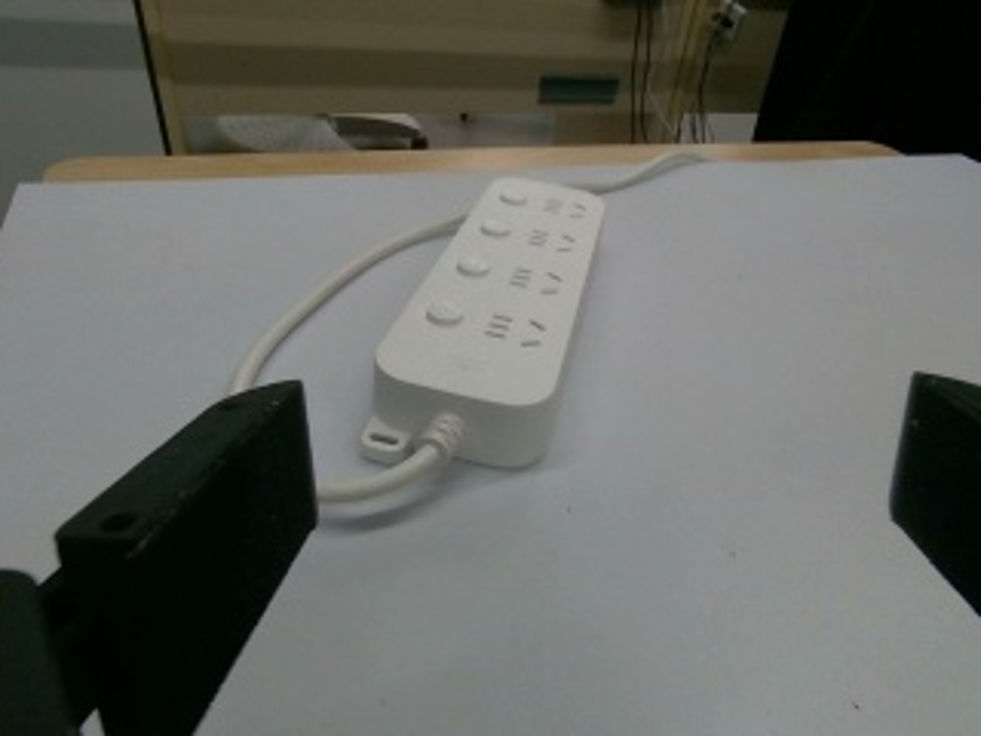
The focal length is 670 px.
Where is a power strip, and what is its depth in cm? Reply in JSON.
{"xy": [473, 351], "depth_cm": 25.2}
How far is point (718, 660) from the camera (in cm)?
19.9
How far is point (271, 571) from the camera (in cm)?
8.5
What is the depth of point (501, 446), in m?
0.241
